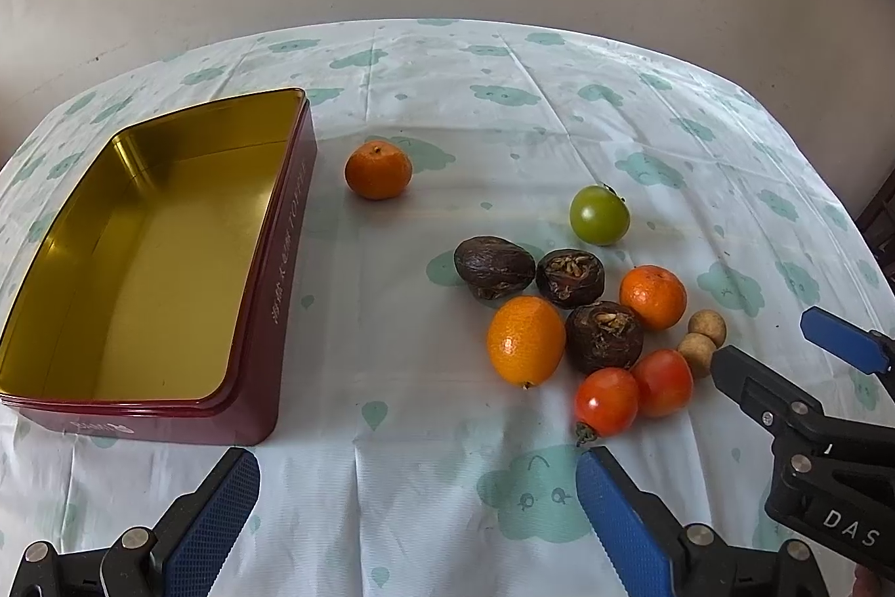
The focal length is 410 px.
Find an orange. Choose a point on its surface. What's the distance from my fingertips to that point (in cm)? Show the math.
Where the fingertips would meet: pixel (418, 443), depth ≈ 13.1 cm
Orange: pixel (525, 333), depth ≈ 16.5 cm
Forward = object depth − fingertip depth = 16.5 − 13.1 = 3.4 cm
Right of the fingertips ≈ 4.5 cm
Down from the fingertips ≈ -3.6 cm
Distance = √(forward² + right² + down²) = √(3.4² + 4.5² + (-3.6)²) = 6.7 cm
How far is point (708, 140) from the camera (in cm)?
33.0
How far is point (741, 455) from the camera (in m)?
0.164
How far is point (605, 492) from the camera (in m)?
0.091
